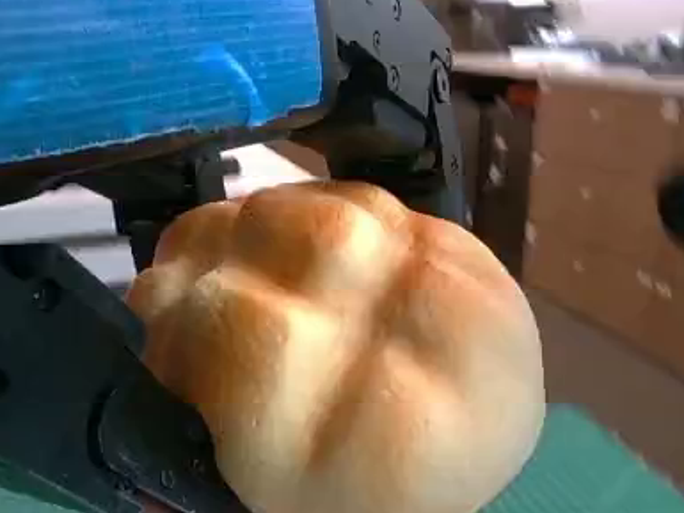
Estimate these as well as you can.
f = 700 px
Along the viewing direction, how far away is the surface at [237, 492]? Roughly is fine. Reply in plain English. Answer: 4 inches from the camera.
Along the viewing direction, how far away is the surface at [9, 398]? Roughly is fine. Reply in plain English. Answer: 3 inches from the camera.
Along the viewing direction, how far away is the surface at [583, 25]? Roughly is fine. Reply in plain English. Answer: 106 inches from the camera.
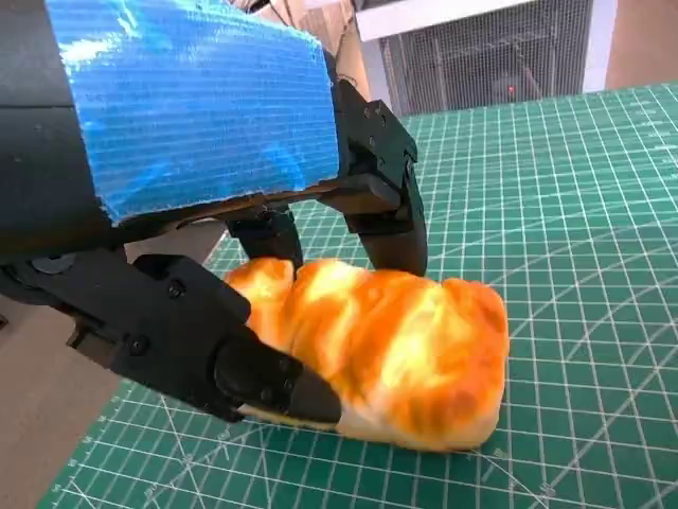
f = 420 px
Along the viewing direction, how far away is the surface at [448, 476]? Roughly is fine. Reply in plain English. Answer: 5 inches from the camera.
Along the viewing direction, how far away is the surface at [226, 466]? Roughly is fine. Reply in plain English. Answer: 6 inches from the camera.
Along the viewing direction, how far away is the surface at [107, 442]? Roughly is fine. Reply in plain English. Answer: 7 inches from the camera.
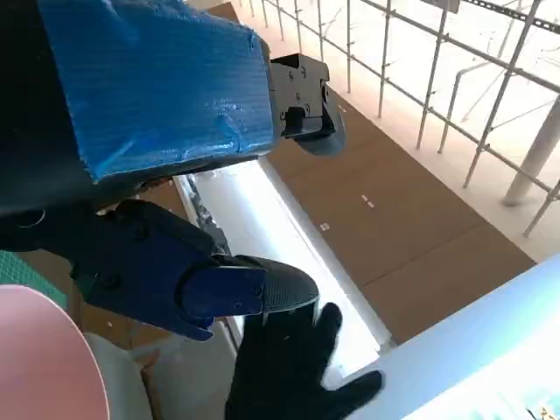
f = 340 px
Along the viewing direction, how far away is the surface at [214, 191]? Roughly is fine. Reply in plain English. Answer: 115 inches from the camera.
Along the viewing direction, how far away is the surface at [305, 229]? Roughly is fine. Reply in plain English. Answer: 94 inches from the camera.
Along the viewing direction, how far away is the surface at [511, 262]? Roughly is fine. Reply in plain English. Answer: 76 inches from the camera.
